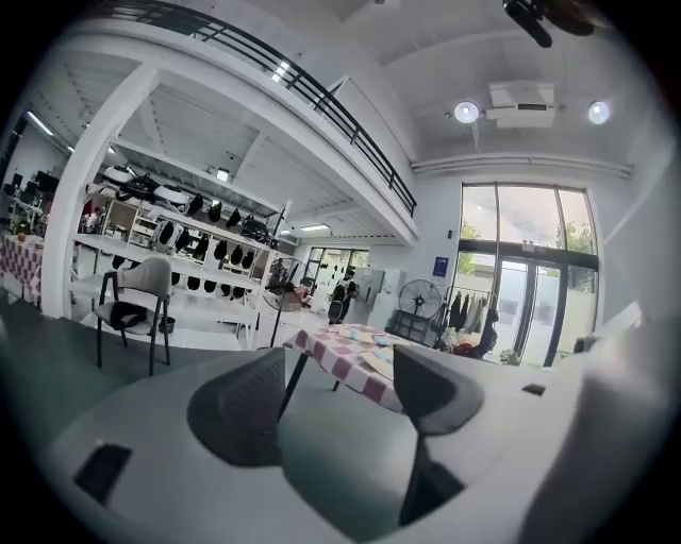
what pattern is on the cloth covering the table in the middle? it has a checkered pattern.
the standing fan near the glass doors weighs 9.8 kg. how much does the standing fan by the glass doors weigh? it weighs 9.8 kg.
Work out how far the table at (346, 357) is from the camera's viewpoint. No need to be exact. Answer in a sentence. Relative to the camera, the table at (346, 357) sits at a depth of 2 ft.
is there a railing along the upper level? yes, a railing runs along the edge of the upper level.
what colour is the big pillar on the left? the pillar is white.
